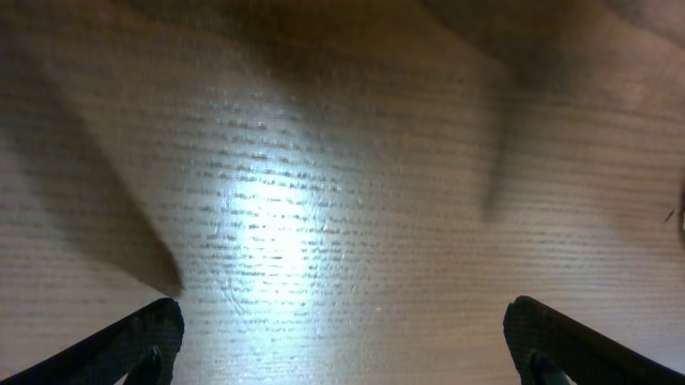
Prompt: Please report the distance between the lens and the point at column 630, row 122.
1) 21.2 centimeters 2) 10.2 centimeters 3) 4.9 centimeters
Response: 2

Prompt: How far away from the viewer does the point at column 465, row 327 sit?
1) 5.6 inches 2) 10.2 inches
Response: 1

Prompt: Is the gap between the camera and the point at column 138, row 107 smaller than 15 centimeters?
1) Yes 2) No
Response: 1

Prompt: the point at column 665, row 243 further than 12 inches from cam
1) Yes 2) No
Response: 2

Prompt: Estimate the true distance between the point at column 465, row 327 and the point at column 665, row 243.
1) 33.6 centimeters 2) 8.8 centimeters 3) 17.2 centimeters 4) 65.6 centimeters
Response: 2

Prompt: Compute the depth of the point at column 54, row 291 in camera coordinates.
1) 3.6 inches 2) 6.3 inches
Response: 1

